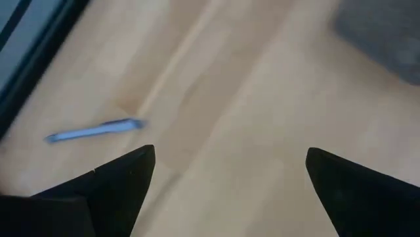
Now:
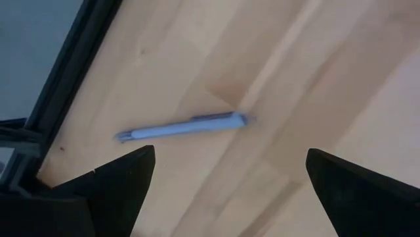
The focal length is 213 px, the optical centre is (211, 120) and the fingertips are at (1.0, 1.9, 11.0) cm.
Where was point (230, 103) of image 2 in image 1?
[128, 113]
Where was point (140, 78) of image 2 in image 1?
[70, 94]
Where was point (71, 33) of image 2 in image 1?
[23, 56]
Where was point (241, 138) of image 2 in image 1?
[137, 138]
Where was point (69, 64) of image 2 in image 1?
[18, 83]
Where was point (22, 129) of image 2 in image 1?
out of view
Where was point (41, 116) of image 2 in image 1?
out of view
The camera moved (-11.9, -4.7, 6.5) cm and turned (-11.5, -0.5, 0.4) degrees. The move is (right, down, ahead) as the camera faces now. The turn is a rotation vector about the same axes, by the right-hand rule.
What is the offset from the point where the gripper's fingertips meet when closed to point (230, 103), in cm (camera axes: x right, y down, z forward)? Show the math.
In image 1: (128, 113)
Lens distortion: small
Corrected for the turn = (128, 113) rotated by (11.5, 0.5, -0.4) degrees = (128, 70)
Disparity in x = 128 - 230 = -102 px
Pixels from centre = 128 - 211 = -83 px
Depth = (focal length · move right - pixels from centre · move ahead) / disparity = (213 · (-11.9) - (-83) · 6.5) / (-102) = (-2534.7 - (-539.5)) / (-102) = -1995.2 / (-102) = 19.6 cm
Right of the camera = (x - centre x) · depth / focal length = (230 - 211) · 19.6 / 213 = 1.7 cm
Down from the camera = (y - centre y) · depth / focal length = (103 - 120) · 19.6 / 213 = -1.6 cm
From the fingertips = (right, down, depth) - fingertips = (1.7, -1.6, 19.6) - (1.0, 1.9, 11.0) = (0.7, -3.5, 8.6) cm
Between the fingers? no
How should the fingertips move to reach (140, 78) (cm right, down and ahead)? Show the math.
In image 1: (70, 94)
Lens distortion: small
Corrected for the turn = (70, 94) rotated by (11.5, 0.5, -0.4) degrees = (66, 50)
Disparity in x = 66 - 140 = -74 px
Pixels from centre = 66 - 211 = -145 px
Depth = (focal length · move right - pixels from centre · move ahead) / disparity = (213 · (-11.9) - (-145) · 6.5) / (-74) = (-2534.7 - (-942.5)) / (-74) = -1592.2 / (-74) = 21.5 cm
Right of the camera = (x - centre x) · depth / focal length = (140 - 211) · 21.5 / 213 = -7.2 cm
Down from the camera = (y - centre y) · depth / focal length = (78 - 120) · 21.5 / 213 = -4.2 cm
From the fingertips = (right, down, depth) - fingertips = (-7.2, -4.2, 21.5) - (1.0, 1.9, 11.0) = (-8.2, -6.1, 10.5) cm
Between the fingers? no
